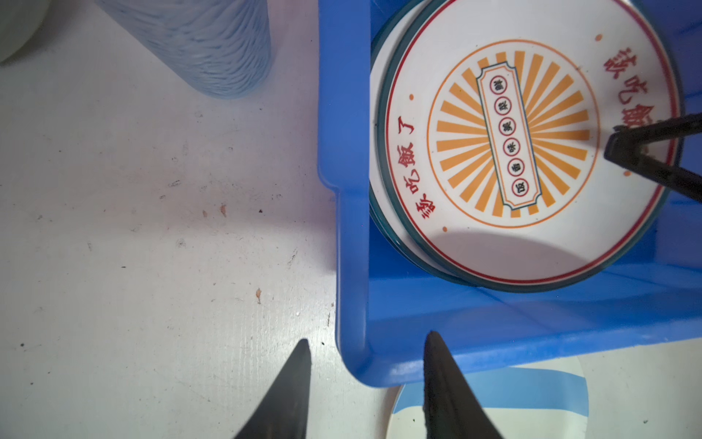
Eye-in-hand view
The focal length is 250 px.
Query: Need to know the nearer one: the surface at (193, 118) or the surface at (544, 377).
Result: surface at (193, 118)
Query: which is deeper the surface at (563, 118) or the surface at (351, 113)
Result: surface at (563, 118)
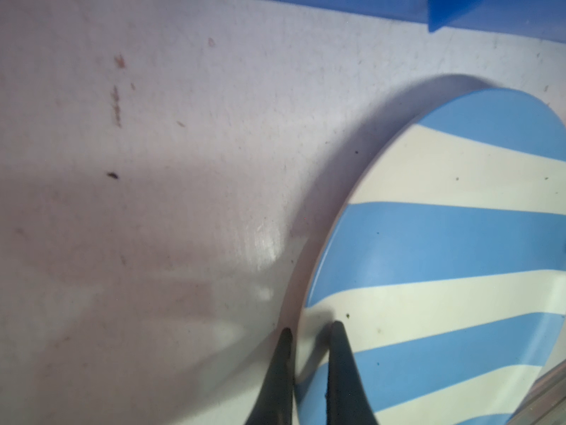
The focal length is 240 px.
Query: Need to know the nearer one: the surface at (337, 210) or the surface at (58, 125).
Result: surface at (58, 125)
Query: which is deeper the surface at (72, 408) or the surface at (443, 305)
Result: surface at (443, 305)
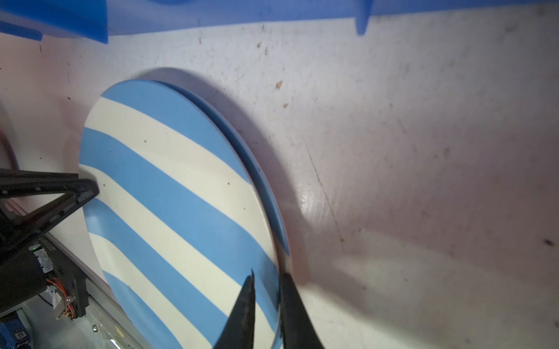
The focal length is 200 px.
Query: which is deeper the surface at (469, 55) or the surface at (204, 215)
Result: surface at (204, 215)
